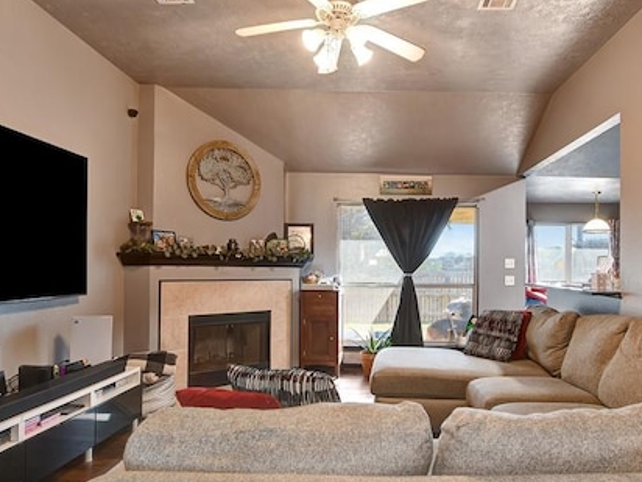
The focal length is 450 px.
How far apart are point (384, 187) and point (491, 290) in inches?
71.9

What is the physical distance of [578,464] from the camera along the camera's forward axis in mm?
1049

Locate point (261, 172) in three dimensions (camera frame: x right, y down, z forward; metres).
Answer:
(-0.64, -0.75, 5.15)

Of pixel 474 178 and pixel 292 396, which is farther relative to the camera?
pixel 474 178

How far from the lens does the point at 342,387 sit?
4.58 m

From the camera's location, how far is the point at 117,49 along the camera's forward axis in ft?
12.2

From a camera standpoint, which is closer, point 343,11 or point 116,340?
point 343,11

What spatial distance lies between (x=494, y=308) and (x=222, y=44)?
401cm

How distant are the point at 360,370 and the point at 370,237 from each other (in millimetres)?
1649

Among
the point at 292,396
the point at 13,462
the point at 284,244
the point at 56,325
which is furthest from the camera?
the point at 284,244

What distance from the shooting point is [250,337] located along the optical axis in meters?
4.75

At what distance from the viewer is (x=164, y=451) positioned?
1170 mm

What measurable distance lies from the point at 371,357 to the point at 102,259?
270cm

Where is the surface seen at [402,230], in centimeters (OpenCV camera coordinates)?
(101, -12, 536)

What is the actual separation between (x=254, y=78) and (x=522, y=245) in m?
3.48

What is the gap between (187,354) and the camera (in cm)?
426

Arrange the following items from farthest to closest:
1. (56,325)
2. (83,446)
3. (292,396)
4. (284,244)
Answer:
(284,244), (56,325), (83,446), (292,396)

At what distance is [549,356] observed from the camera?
3.03 meters

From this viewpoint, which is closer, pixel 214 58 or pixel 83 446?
pixel 83 446

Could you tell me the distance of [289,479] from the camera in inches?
41.9

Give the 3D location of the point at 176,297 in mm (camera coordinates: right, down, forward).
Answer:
(-1279, 521, 4228)

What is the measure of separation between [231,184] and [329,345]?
2037 mm

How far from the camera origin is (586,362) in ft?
8.33
